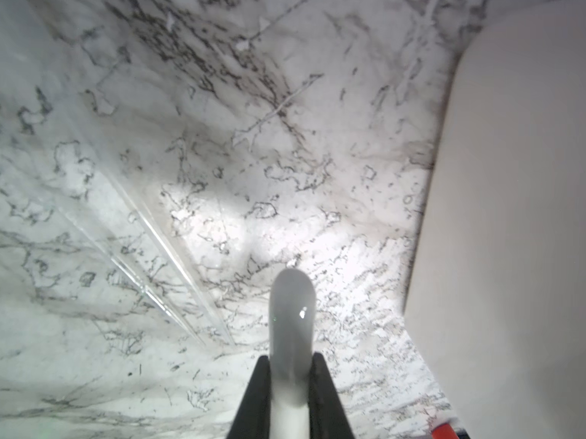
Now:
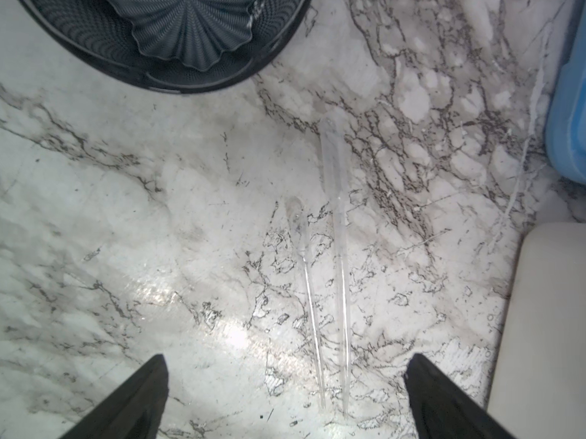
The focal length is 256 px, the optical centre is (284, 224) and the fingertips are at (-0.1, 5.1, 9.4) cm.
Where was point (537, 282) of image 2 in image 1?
[467, 136]
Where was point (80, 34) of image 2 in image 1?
out of view
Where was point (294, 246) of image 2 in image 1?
[31, 176]
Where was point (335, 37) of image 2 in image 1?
out of view
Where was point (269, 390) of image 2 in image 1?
[122, 351]
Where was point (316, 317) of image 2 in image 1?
[138, 265]
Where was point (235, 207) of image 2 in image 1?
out of view
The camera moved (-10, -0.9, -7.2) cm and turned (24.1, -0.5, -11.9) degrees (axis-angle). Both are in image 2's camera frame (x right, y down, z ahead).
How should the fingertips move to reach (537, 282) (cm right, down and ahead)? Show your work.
In image 1: (467, 136)
Lens distortion: small
Corrected for the turn = (467, 136) rotated by (-24.1, 0.5, 11.9) degrees = (469, 285)
Parallax in x = 469 − 537 = -68 px
Pixels from centre = 469 − 284 = 185 px
Depth = (focal length × move right − pixels from centre × move ahead) ÷ parallax = (256 × (-10) − 185 × (-7.2)) ÷ (-68) = (-2560 − (-1332)) ÷ (-68) = -1228 ÷ (-68) = 18.1 cm
Right of the camera ≈ 17.9 cm
Down from the camera ≈ 3.8 cm
From the fingertips = (right, down, depth) − fingertips = (17.9, 3.8, 18.1) − (-0.1, 5.1, 9.4) = (18.0, -1.3, 8.7) cm
Between the fingers? no
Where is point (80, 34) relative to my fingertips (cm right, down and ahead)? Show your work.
In image 1: out of view, so can't triangulate
Depth by eye ≈ 9.6 cm
Right of the camera ≈ -7.7 cm
Down from the camera ≈ -6.7 cm
From the fingertips = (right, down, depth) − fingertips = (-7.7, -6.7, 9.6) − (-0.1, 5.1, 9.4) = (-7.6, -11.8, 0.2) cm
Between the fingers? no
